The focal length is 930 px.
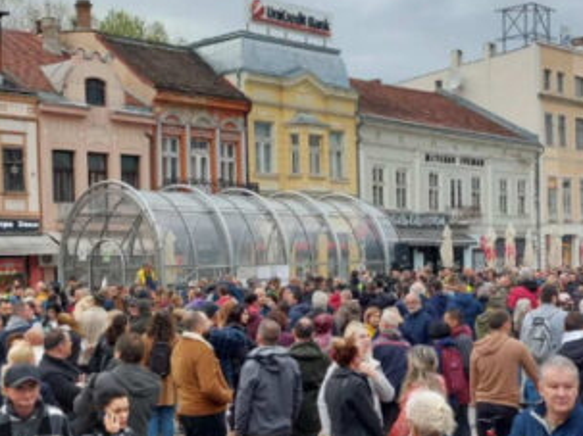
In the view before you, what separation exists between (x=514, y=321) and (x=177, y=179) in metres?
24.0

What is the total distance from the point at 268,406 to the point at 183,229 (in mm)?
18106

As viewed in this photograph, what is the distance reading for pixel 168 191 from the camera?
29005 mm

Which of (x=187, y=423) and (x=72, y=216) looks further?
(x=72, y=216)

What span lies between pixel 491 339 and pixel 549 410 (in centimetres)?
323

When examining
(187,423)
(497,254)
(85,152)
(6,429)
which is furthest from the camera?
(497,254)

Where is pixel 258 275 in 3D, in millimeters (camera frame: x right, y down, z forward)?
(-922, 1661, 26730)

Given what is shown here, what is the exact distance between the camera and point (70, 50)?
35.0 meters

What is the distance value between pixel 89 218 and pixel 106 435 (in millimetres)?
21534

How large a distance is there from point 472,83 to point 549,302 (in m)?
42.6

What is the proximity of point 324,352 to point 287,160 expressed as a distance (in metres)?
29.3

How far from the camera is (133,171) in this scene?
33.9m

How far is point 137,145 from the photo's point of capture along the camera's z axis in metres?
33.8

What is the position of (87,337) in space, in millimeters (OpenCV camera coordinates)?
(-2210, 1302, 10241)

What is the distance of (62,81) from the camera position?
32.5 metres

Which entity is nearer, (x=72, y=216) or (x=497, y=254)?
(x=72, y=216)

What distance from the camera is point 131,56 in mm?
35416

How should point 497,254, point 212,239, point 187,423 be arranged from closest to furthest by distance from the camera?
point 187,423 < point 212,239 < point 497,254

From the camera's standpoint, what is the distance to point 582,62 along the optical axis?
169 feet

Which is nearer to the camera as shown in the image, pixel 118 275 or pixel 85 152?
pixel 118 275

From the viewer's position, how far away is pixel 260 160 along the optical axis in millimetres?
37593

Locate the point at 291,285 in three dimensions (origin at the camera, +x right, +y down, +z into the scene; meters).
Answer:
(0.01, 1.32, 18.13)

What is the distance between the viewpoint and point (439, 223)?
1644 inches
